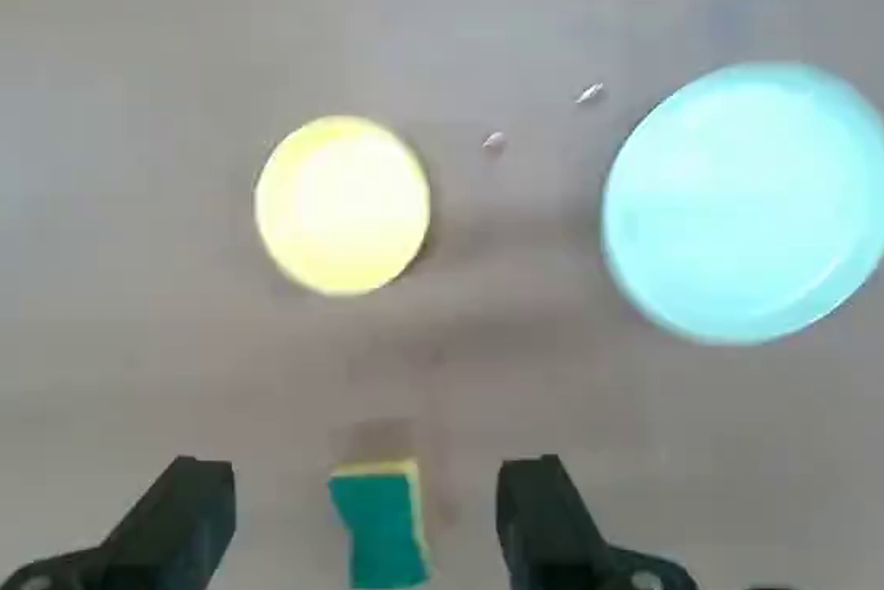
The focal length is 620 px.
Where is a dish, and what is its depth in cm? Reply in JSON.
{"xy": [342, 203], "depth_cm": 45.9}
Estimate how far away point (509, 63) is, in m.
0.429
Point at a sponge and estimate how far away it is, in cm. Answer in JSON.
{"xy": [381, 525], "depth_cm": 49.3}
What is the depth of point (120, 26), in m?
0.462
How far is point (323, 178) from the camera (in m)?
0.457
